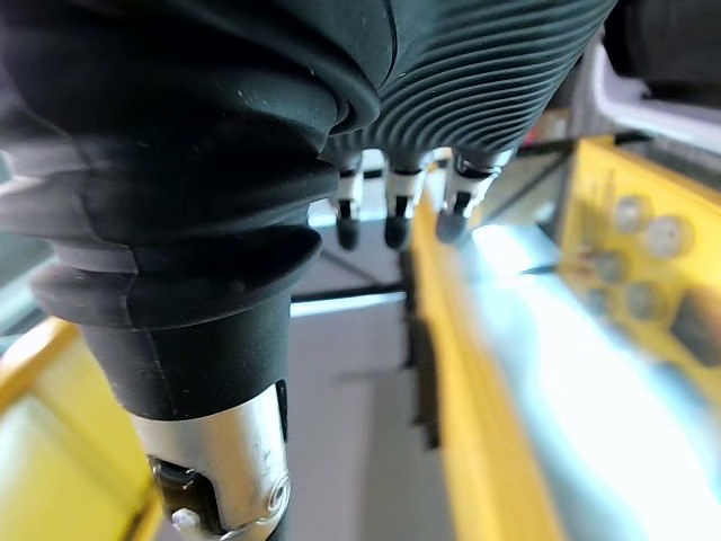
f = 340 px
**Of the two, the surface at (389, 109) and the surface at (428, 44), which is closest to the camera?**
The surface at (428, 44)

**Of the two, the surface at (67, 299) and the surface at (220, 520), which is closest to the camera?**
The surface at (67, 299)

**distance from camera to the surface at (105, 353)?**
Approx. 6.6 centimetres

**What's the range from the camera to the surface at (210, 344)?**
Approx. 6.5 centimetres

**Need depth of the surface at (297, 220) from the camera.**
Approx. 6.9 centimetres

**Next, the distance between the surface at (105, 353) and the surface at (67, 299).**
Approx. 1.4 centimetres

